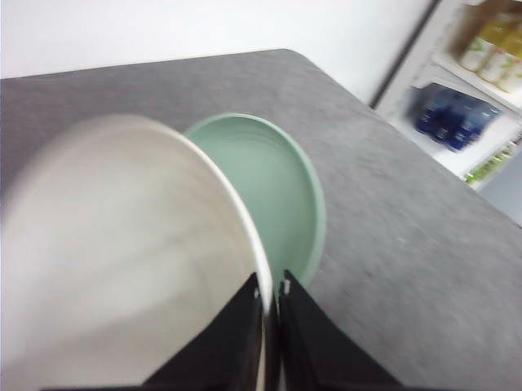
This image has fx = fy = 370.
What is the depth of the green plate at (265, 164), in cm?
34.9
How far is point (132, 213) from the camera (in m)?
0.18
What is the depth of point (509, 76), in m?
1.27
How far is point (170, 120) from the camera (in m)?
0.59
